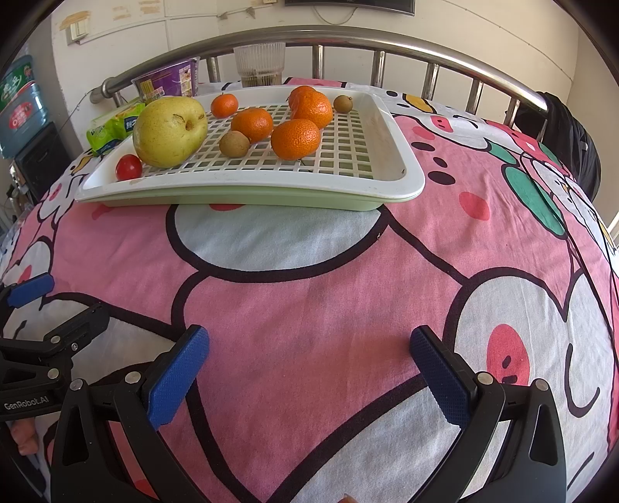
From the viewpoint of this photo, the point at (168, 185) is 12.9 cm away.
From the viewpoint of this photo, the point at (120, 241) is 15.0 cm away.
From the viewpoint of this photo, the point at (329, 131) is 22.5 cm away.
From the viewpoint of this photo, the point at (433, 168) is 20.8 cm away.
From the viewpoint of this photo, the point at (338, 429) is 8.6 cm away.
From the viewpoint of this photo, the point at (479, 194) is 18.7 cm away.
